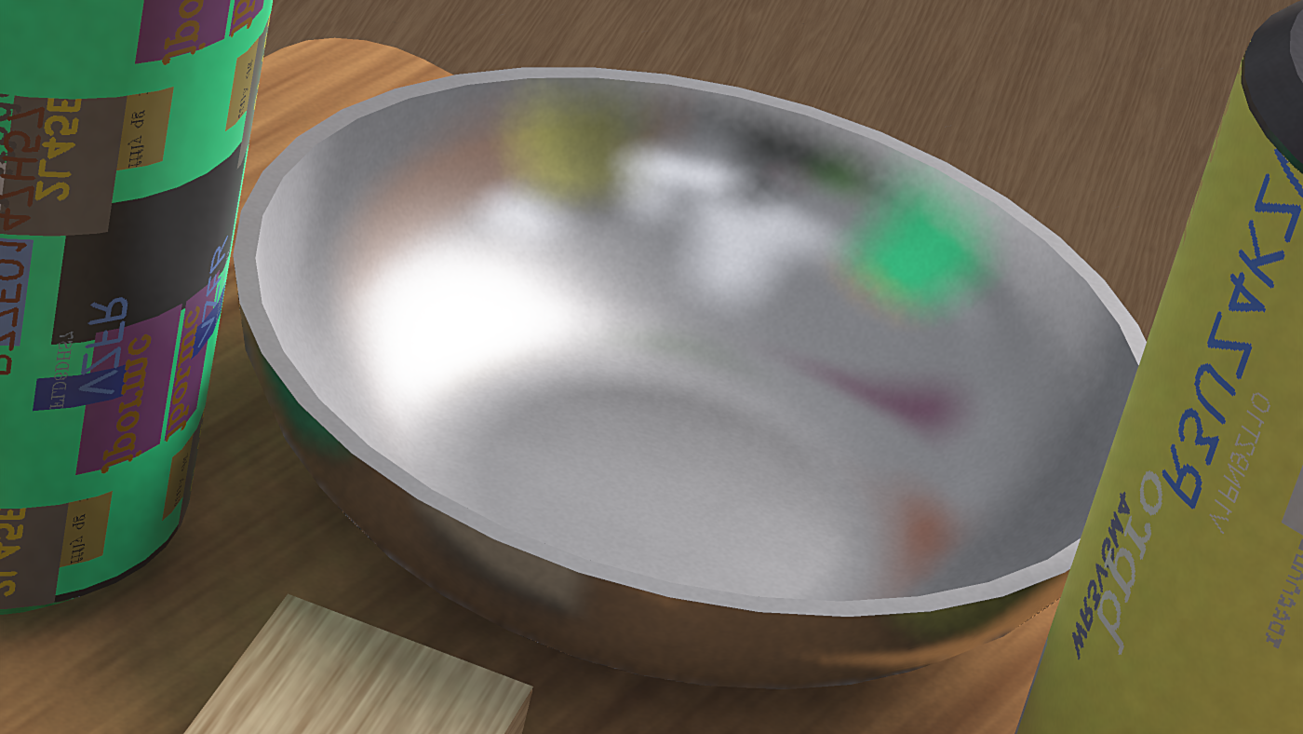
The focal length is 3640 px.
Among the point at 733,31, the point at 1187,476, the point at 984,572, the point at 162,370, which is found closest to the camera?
the point at 1187,476

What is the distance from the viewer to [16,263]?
432 millimetres

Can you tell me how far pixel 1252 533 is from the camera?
409 mm

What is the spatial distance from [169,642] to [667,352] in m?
0.10

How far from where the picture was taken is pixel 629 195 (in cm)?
55.1

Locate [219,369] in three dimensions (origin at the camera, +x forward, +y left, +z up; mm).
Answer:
(526, 62, 0)

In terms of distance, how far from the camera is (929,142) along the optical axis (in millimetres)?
2157

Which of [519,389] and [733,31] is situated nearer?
[519,389]

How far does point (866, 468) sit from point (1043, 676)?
3.34 inches

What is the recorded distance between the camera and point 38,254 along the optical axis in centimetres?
43.2

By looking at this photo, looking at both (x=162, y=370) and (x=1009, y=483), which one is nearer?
(x=162, y=370)

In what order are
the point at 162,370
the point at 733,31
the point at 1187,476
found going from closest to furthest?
the point at 1187,476, the point at 162,370, the point at 733,31

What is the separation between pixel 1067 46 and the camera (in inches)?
90.44

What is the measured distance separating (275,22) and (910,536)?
1.63 m

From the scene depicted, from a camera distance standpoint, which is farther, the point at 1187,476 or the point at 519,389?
the point at 519,389

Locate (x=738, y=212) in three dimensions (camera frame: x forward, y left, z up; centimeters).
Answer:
(55.2, -1.3, 2.3)

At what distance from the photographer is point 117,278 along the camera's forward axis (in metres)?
0.44

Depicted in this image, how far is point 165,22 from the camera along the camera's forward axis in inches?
16.58

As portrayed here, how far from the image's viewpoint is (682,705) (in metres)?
0.48

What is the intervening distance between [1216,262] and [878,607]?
0.07m

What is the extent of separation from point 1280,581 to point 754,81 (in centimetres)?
177.8

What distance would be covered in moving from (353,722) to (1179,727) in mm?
99

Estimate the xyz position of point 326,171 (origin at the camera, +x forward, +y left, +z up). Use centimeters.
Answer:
(51.7, 4.6, 2.8)
